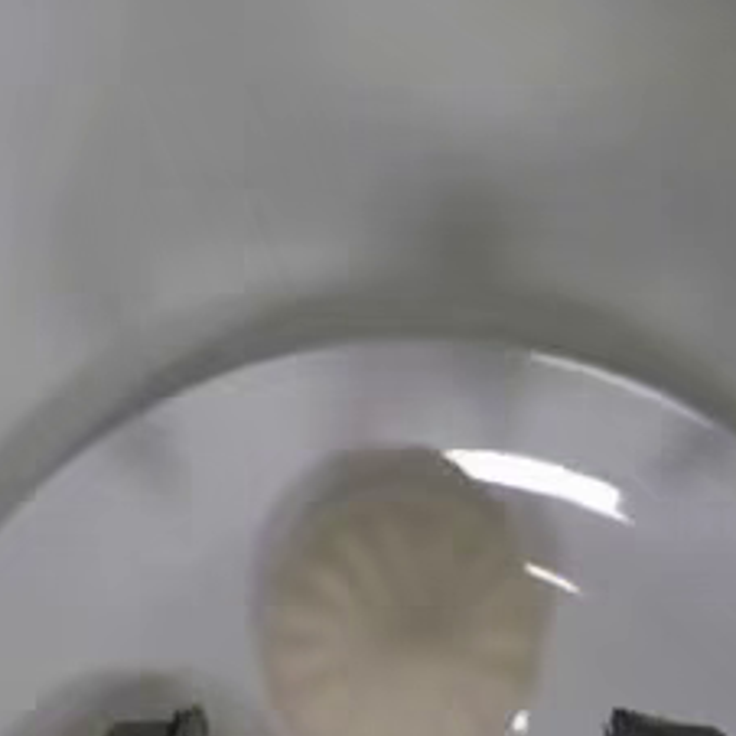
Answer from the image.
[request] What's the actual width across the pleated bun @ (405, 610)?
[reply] Around 8.8 centimeters across.
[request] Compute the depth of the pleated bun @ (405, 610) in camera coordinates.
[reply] Estimated at 30.8 centimeters.
